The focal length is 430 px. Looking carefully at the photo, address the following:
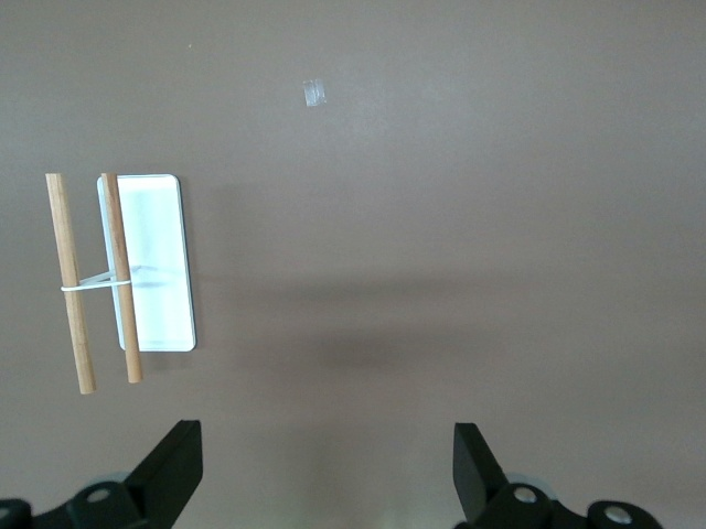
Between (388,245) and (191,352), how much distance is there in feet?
1.034

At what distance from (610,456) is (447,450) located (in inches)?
9.01

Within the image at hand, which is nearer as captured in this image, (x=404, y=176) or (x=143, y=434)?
(x=404, y=176)

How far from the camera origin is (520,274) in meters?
0.555

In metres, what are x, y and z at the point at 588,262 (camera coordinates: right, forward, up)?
(0.299, 0.547, 0.008)

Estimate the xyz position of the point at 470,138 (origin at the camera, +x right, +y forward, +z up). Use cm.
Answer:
(14.1, 52.5, 16.2)

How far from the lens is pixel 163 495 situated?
122 mm

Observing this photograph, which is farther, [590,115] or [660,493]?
[660,493]

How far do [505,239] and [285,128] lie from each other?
0.313 metres

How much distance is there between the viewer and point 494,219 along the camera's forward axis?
54.3cm

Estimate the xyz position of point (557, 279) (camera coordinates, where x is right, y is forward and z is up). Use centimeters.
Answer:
(26.2, 55.4, -1.3)

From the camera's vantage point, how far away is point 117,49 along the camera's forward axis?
0.527 m

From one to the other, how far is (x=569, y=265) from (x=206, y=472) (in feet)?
1.955

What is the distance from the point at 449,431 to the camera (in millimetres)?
604

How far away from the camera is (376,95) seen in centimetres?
52.2

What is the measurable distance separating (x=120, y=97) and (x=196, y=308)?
28.7cm

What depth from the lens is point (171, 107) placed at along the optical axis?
537 mm

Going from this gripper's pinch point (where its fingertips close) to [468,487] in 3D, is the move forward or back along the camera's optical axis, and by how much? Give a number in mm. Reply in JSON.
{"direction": "back", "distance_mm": 33}

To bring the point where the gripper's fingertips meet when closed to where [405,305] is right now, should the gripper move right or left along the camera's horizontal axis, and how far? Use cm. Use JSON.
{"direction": "right", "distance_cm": 7.6}

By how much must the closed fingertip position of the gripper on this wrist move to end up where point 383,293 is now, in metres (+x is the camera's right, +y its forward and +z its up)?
(0.046, 0.406, 0.030)

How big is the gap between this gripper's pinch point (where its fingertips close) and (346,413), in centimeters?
46.5

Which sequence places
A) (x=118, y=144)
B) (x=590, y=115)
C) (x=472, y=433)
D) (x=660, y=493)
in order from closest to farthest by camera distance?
(x=472, y=433) < (x=590, y=115) < (x=118, y=144) < (x=660, y=493)

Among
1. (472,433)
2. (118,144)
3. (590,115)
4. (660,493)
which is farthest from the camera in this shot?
(660,493)

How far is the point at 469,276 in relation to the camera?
22.02 inches

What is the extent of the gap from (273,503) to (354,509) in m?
0.124

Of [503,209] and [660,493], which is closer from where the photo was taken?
[503,209]

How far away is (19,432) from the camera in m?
0.643
